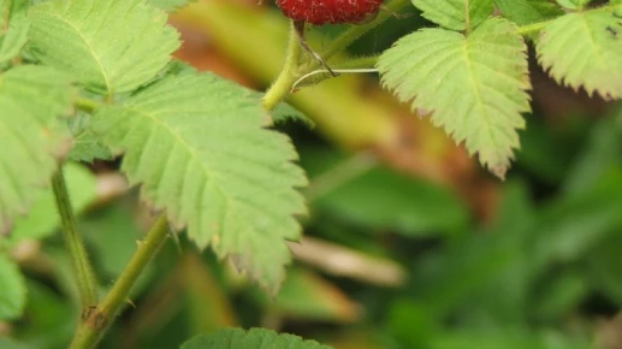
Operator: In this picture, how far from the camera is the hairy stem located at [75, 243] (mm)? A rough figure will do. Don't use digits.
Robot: two hundred twelve millimetres
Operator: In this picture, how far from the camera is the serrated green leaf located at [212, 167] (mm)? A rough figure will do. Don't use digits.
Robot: one hundred ninety millimetres
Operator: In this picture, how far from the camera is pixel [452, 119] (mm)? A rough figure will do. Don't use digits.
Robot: one hundred ninety-four millimetres
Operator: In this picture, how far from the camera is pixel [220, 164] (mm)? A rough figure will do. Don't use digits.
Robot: one hundred ninety-one millimetres
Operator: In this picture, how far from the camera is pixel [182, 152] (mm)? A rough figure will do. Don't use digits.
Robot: one hundred ninety-two millimetres
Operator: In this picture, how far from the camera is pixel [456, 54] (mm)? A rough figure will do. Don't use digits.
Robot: two hundred four millimetres
